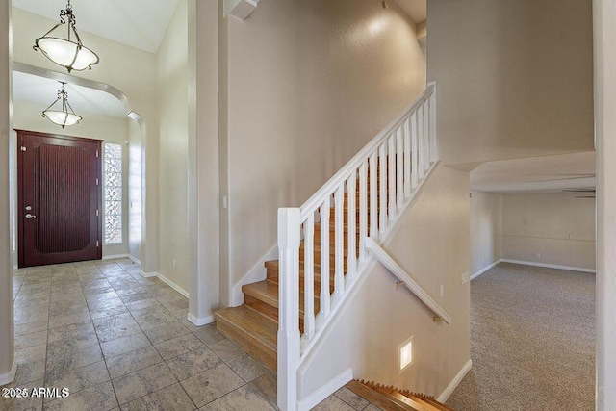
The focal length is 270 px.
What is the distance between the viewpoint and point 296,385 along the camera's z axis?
160 centimetres

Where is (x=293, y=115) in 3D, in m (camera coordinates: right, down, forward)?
(-0.17, -1.04, 3.16)

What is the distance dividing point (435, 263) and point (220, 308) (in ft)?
7.58

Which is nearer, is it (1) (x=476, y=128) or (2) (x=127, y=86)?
(1) (x=476, y=128)

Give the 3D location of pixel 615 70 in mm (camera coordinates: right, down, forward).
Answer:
(790, -346, 706)

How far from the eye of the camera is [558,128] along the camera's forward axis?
7.46 ft

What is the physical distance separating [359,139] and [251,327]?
3045 mm

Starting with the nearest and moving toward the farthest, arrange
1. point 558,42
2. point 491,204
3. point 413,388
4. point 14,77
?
point 558,42
point 413,388
point 14,77
point 491,204

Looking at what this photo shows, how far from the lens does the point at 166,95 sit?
403 cm

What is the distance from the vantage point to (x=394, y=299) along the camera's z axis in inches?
95.4

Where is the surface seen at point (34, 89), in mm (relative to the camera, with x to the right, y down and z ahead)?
(-4649, -1961, 4664)

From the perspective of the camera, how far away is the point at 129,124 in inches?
242

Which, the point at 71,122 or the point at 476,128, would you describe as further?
the point at 71,122

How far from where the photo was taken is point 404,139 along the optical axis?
2562mm

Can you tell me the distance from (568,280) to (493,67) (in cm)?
725

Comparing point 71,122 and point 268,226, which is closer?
point 268,226

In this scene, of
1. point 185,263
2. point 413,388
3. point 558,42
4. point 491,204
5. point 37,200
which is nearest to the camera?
point 558,42

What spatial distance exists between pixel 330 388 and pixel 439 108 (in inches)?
109

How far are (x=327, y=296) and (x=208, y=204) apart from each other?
1577mm

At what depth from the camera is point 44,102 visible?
5.21 m

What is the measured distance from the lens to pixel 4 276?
1766 mm

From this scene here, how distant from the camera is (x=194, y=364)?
2.02 m

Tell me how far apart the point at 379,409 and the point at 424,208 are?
179 cm
